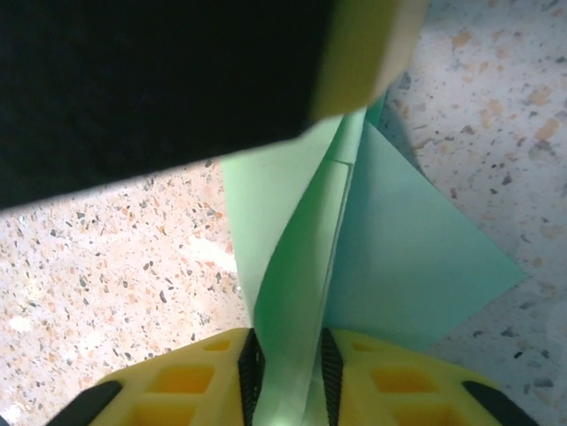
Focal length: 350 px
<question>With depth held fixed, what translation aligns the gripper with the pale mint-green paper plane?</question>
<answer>Just 2.8 cm right and 2.4 cm up.</answer>
